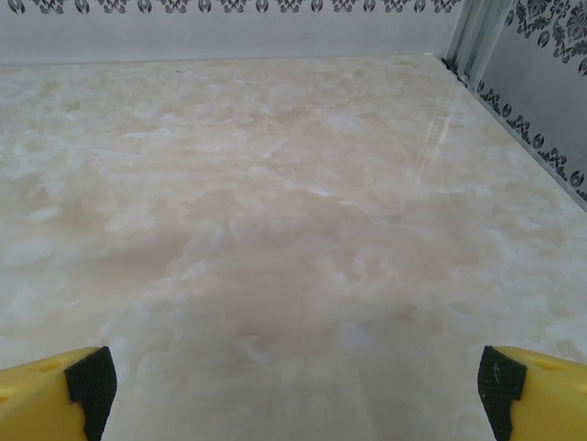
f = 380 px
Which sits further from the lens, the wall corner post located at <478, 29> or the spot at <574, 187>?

the wall corner post located at <478, 29>

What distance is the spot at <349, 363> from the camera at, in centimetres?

17.7 centimetres

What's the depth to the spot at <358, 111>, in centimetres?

34.1 centimetres

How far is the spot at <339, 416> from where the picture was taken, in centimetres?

16.1 centimetres

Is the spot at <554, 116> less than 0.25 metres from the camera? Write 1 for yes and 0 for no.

0

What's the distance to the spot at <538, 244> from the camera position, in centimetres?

23.6 centimetres

